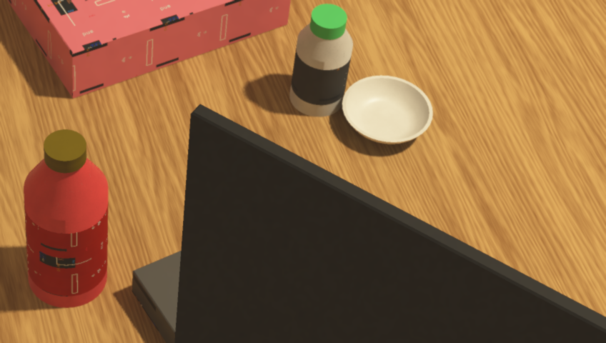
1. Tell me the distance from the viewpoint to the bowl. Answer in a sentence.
I'd say 1.34 metres.
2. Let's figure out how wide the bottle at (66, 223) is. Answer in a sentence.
It measures about 0.06 metres.
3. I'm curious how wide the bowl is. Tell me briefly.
Best guess: 0.08 metres.
